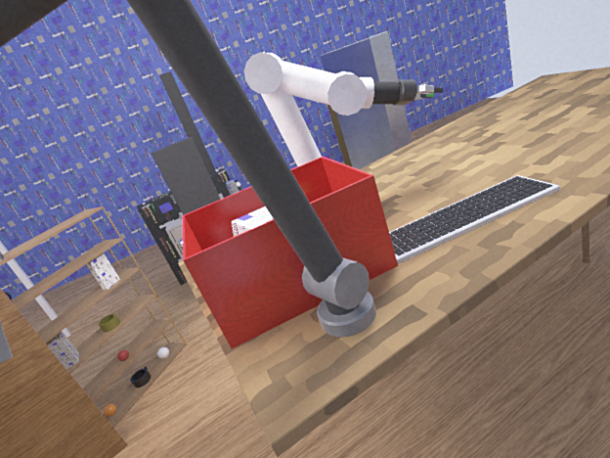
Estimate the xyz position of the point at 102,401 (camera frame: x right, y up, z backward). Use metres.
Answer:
(-1.161, -0.986, -2.122)

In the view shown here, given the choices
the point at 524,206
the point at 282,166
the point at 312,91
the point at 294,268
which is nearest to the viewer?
the point at 282,166

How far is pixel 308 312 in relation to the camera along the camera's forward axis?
2.575 feet

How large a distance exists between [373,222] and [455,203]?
12.60 inches

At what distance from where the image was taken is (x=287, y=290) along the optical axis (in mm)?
760

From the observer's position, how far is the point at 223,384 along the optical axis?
75.64 inches

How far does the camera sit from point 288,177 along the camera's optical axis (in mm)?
560

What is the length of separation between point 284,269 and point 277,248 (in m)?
0.050

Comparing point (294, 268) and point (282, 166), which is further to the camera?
point (294, 268)

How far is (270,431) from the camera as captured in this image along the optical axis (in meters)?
0.557

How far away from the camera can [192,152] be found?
223.1 cm

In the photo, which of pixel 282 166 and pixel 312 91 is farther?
pixel 312 91

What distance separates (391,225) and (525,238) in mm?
328

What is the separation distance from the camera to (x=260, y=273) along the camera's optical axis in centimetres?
73.0

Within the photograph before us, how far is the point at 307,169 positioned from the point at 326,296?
448 mm

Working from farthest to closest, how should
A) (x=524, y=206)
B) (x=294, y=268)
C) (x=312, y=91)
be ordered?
(x=312, y=91) → (x=524, y=206) → (x=294, y=268)

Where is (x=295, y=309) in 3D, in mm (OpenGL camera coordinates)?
(-20, -169, -780)

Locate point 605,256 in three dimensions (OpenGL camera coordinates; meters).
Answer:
(1.475, -0.136, -1.822)

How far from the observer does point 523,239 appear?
2.505ft

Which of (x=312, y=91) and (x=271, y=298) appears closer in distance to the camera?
(x=271, y=298)

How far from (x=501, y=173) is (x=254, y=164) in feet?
2.722

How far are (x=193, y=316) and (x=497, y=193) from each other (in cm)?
223.2

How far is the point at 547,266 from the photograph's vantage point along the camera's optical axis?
189.5 cm
